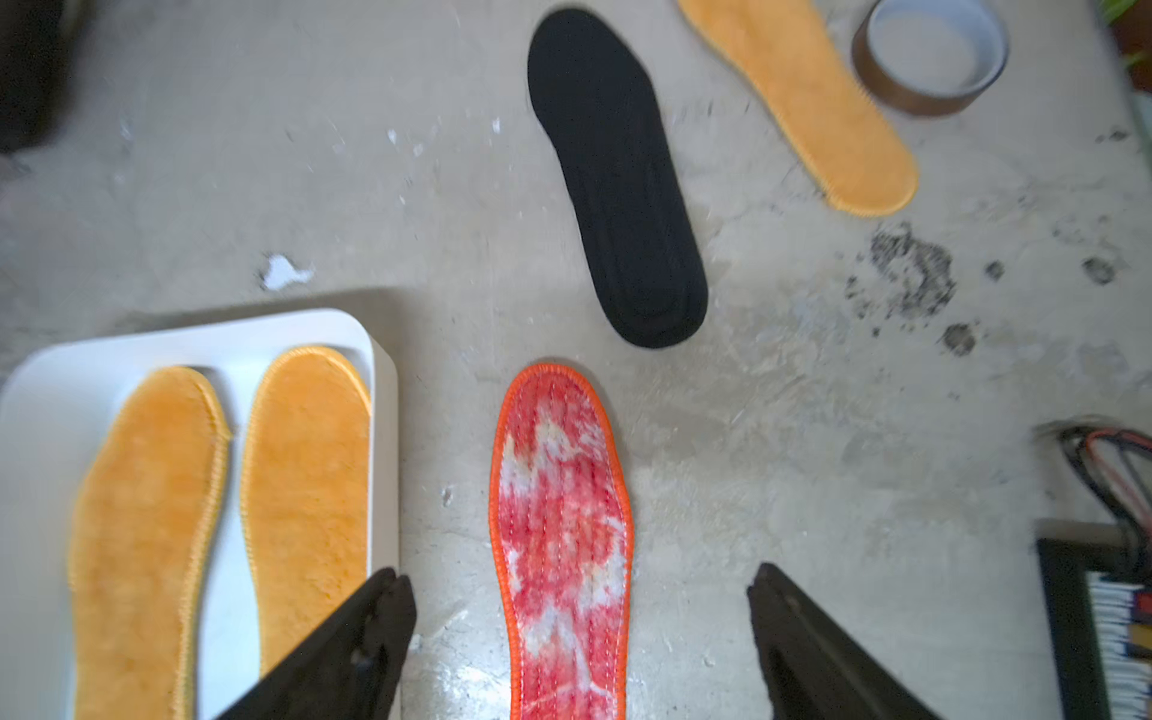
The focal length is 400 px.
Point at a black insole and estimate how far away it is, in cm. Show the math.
Location: (590, 86)
Endpoints: (569, 193), (671, 158)
Size in the image = sqrt((671 - 569)^2 + (193 - 158)^2) = 108 px
True size: about 6.6 cm
Depth = focal length * true size / size in the image = 400 * 6.6 / 108 = 24.4 cm
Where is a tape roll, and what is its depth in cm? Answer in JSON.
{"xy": [894, 91], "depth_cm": 25.8}
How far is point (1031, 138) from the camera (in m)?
0.258
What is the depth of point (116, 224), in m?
0.266
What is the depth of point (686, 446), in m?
0.223
